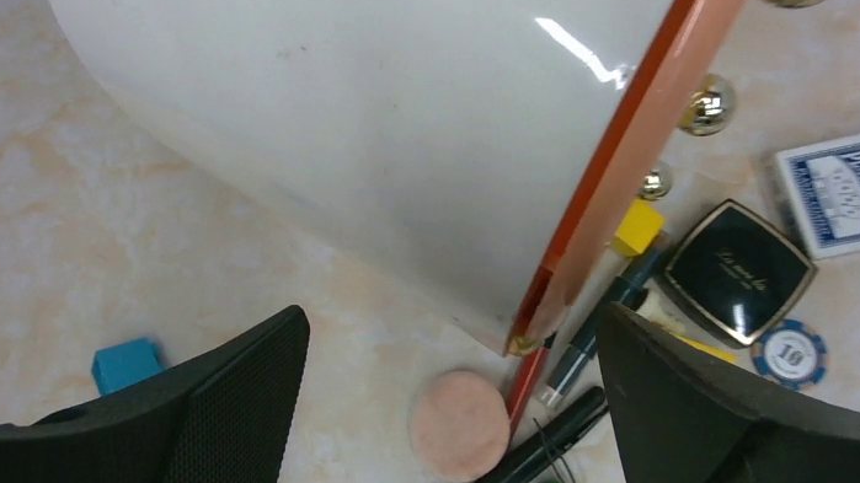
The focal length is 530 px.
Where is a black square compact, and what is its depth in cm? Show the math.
Position in the image: (737, 274)
Edge pixels: (687, 235), (784, 315)
Span in the image = √((784 - 687)² + (315 - 235)²) = 126 px
Real span ≈ 6.6 cm
Depth = focal length · real span / span in the image = 530 · 6.6 / 126 = 27.8 cm
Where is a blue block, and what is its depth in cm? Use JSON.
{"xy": [126, 364], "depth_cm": 31.7}
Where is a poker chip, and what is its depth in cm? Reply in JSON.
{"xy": [789, 350], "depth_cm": 29.7}
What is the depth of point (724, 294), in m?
0.292
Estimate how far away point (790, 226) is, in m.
0.304
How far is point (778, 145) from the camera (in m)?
0.325
